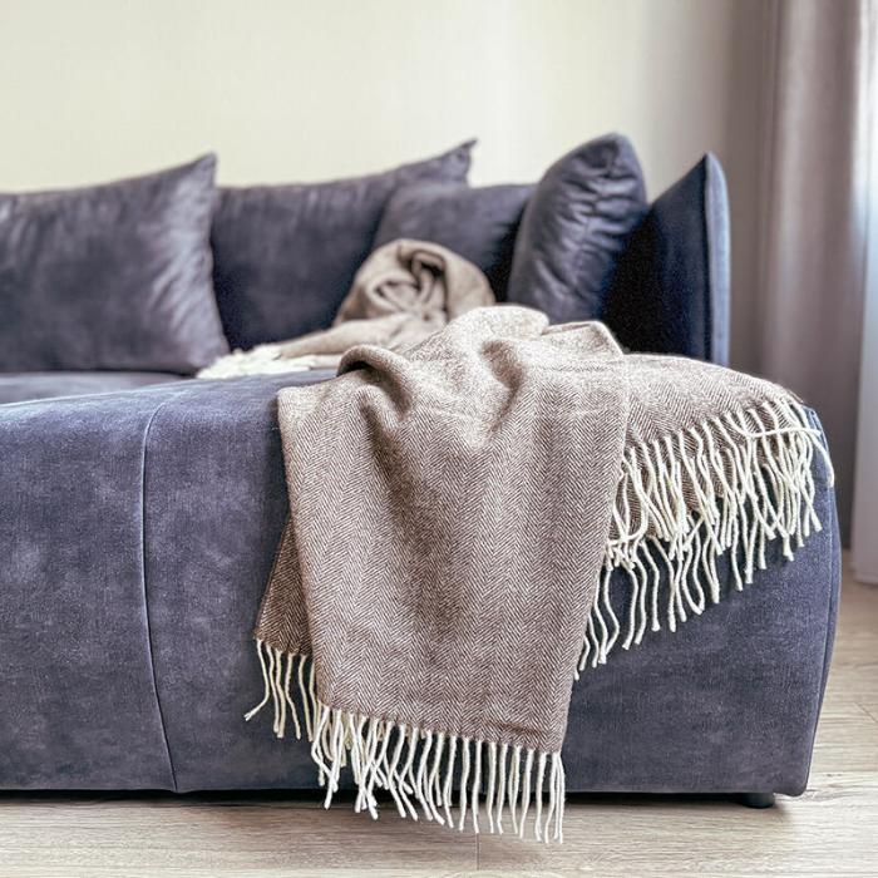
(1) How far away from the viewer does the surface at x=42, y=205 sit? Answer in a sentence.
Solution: Seen from the camera, the surface at x=42, y=205 lies at a depth of 271 cm.
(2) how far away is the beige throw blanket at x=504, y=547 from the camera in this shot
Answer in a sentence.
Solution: The estimated depth of the beige throw blanket at x=504, y=547 from the camera is 148 cm.
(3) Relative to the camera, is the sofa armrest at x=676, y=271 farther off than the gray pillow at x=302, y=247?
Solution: nope
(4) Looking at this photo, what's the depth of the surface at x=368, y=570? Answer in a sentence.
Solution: In camera coordinates, the surface at x=368, y=570 has a depth of 150 cm.
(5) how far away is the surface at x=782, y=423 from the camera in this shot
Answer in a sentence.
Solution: The camera's distance to the surface at x=782, y=423 comes out to 152 cm.
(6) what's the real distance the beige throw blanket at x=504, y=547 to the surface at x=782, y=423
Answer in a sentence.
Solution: The beige throw blanket at x=504, y=547 and the surface at x=782, y=423 sit about 31 cm from each other.
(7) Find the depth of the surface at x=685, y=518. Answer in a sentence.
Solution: In this image, the depth of the surface at x=685, y=518 is roughly 149 cm.
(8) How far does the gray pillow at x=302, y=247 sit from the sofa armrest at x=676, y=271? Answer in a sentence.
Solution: The direct distance between the sofa armrest at x=676, y=271 and the gray pillow at x=302, y=247 works out to 85 cm.
